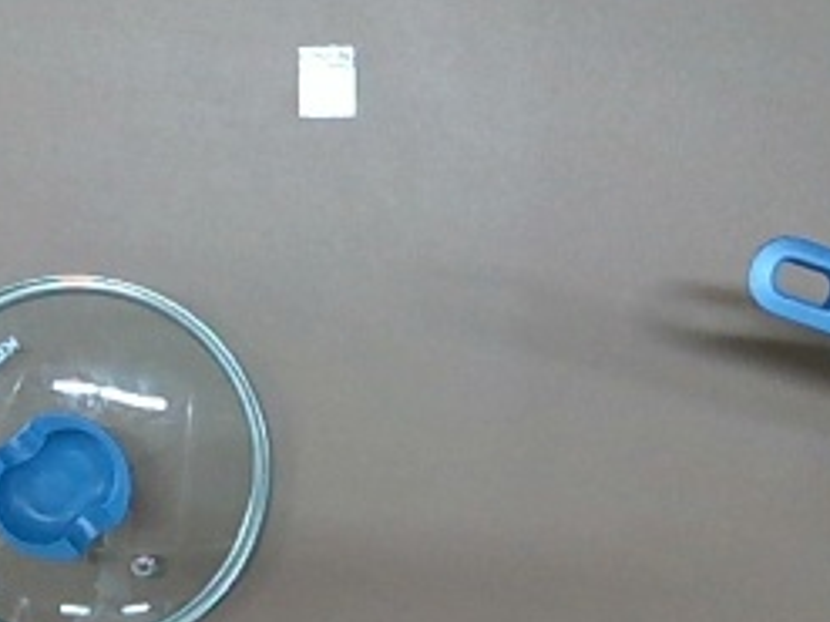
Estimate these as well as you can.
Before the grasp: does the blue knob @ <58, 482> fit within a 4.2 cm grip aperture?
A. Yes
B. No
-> B.
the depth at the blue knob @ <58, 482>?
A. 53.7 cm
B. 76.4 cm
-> A.
